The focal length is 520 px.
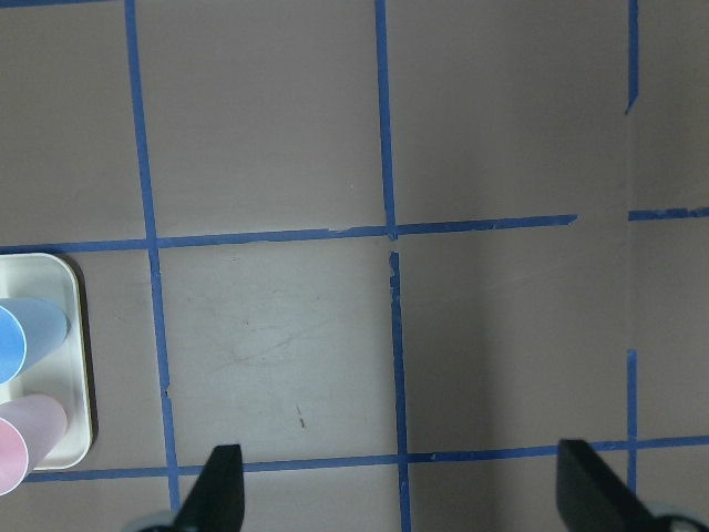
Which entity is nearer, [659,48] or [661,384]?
[659,48]

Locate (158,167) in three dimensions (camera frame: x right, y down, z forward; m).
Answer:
(-0.199, -0.096, 0.506)

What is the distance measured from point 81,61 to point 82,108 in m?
0.043

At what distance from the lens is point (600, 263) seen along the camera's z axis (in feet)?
1.711

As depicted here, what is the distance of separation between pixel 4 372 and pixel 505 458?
0.480 metres

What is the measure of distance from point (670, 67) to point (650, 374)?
0.307 meters

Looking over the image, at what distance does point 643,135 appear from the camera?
1.663 feet

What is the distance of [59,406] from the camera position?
0.523 meters

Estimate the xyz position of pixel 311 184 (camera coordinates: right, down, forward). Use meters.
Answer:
(-0.050, -0.080, 0.509)

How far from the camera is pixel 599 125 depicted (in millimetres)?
505

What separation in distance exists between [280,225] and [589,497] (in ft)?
1.409

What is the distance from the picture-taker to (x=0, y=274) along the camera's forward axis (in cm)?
51.3

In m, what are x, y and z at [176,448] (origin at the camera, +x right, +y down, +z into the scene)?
(-0.194, 0.191, 0.540)

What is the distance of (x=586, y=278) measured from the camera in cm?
52.3

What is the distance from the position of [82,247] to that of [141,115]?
5.64 inches

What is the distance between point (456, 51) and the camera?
49.5cm

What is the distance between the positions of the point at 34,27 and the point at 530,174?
495 mm

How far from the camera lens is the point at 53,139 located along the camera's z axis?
50.1 cm

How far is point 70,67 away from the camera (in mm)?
493
